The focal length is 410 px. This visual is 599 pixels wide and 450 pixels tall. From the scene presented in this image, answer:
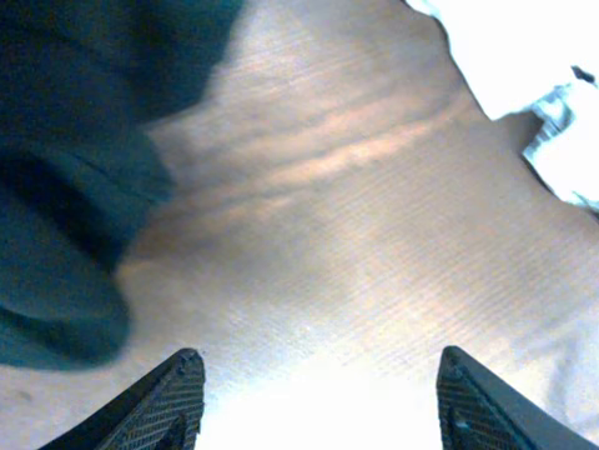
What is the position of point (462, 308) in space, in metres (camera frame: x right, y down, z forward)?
(0.110, 0.056, 0.270)

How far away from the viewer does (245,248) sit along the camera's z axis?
0.840ft

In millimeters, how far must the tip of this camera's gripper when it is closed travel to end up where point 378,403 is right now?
170

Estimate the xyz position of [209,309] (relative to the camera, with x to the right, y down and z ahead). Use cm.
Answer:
(-5.3, 5.0, 24.1)

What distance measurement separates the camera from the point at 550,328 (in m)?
0.277

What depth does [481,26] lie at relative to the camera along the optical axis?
33.0 cm

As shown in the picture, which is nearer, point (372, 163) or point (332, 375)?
point (332, 375)

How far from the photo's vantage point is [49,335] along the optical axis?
0.222m

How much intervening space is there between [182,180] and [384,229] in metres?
0.138

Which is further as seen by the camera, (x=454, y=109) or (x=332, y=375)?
(x=454, y=109)

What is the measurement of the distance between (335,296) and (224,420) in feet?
0.313

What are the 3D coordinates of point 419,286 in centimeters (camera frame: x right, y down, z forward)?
(8.1, 4.1, 26.9)

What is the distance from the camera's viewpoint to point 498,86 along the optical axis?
0.328 metres

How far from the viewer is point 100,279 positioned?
0.746 ft

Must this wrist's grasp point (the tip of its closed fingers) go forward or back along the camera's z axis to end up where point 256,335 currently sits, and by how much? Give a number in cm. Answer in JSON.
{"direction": "forward", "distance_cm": 14.6}

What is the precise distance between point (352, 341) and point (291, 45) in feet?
0.724

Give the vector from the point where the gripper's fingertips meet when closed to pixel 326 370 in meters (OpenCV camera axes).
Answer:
(0.014, 0.053, 0.147)

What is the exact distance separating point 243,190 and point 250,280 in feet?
0.195

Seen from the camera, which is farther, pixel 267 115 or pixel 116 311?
pixel 267 115

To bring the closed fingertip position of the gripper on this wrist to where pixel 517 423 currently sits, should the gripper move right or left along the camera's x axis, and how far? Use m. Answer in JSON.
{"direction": "right", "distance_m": 0.031}

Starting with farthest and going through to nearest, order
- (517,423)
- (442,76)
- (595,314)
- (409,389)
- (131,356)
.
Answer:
(442,76), (595,314), (409,389), (131,356), (517,423)

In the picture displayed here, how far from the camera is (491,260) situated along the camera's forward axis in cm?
28.5

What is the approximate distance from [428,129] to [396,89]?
0.134 ft

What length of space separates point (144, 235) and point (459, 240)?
211mm

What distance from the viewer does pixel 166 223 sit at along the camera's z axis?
0.827ft

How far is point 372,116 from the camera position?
30.3 cm

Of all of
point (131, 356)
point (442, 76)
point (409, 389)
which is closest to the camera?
point (131, 356)
